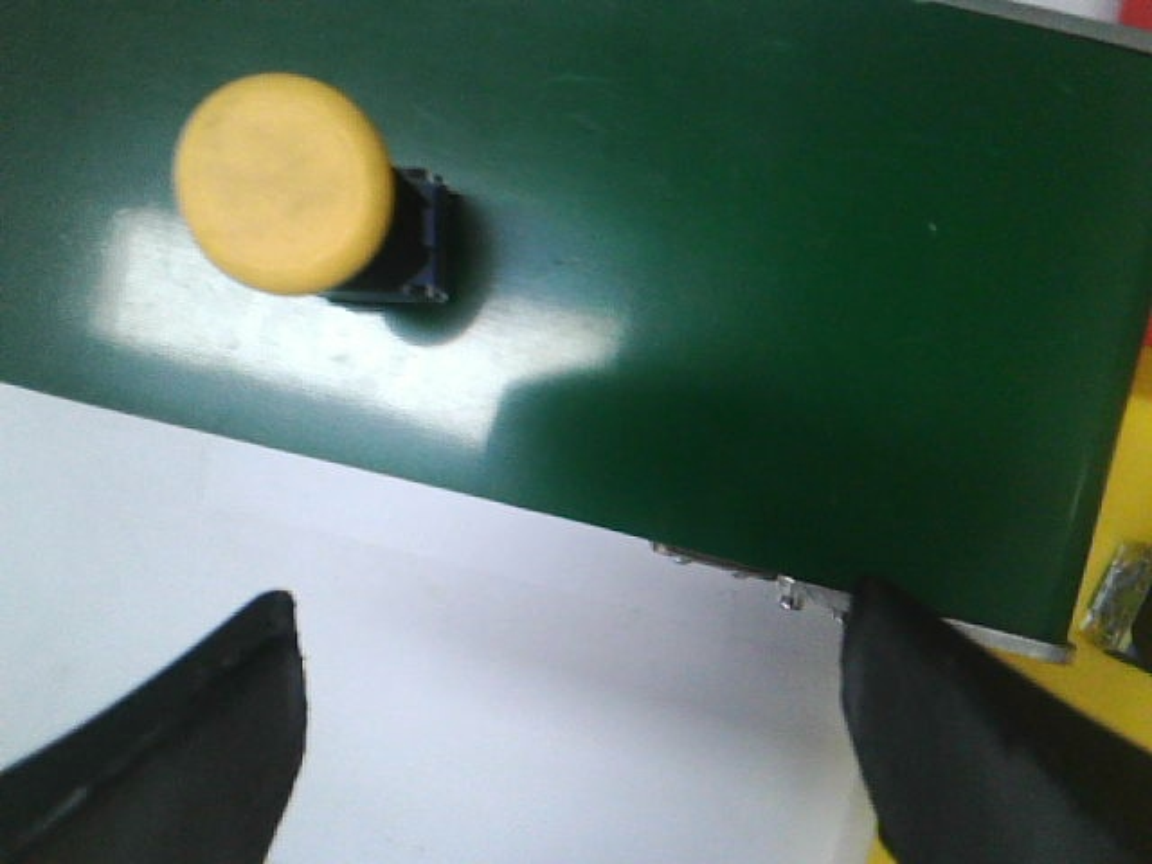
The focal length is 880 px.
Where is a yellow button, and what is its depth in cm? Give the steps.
Pixel: (285, 188)
Opposite edges: (175, 184), (393, 184)
Apparent size = 393 - 175 = 218 px
Real size: about 3.7 cm
Distance from the camera = focal length * real size / apparent size = 880 * 3.7 / 218 = 14.9 cm
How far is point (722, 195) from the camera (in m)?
0.226
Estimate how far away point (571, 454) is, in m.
0.229
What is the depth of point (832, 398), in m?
0.227
